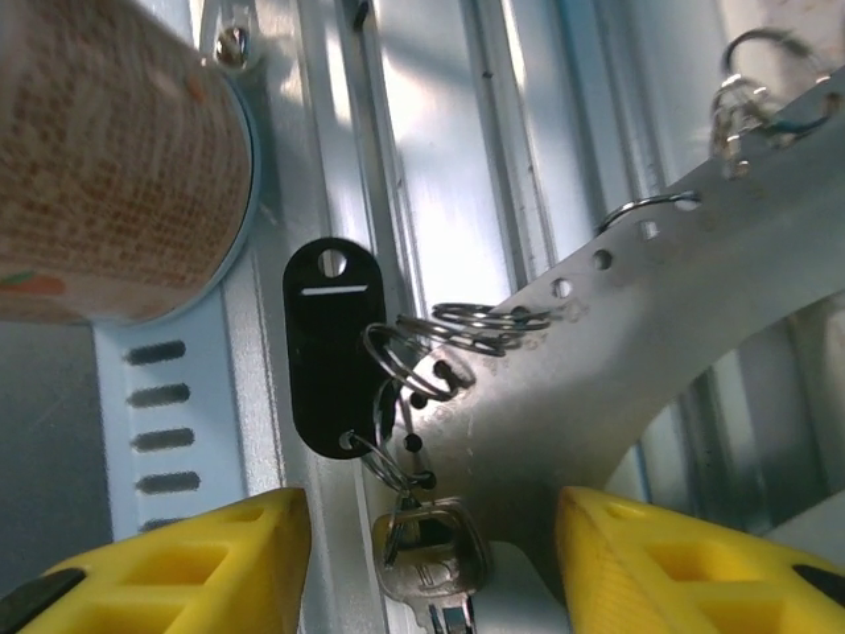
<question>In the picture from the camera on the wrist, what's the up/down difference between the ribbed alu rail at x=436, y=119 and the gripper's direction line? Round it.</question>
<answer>up by 6 cm</answer>
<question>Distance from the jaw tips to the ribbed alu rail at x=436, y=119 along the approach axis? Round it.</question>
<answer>around 6 cm</answer>
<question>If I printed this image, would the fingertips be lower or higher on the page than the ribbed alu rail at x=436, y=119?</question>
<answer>lower</answer>
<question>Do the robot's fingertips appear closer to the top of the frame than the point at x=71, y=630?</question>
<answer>yes</answer>
